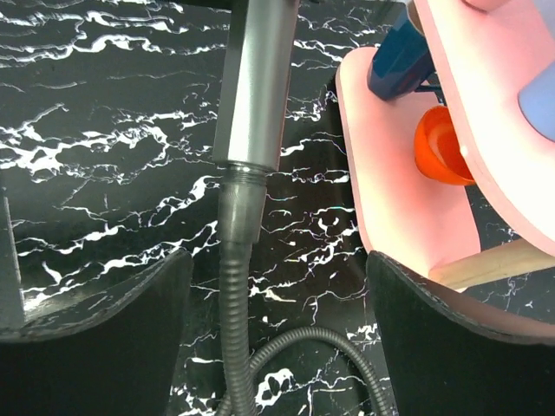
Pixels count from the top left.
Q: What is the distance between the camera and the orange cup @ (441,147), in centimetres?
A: 45.4
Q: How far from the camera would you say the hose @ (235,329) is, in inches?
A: 6.1
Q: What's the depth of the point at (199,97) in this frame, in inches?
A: 16.8
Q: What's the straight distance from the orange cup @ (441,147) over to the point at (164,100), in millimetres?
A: 363
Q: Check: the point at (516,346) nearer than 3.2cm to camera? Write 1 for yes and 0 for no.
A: 0
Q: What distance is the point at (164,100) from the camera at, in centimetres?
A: 40.8
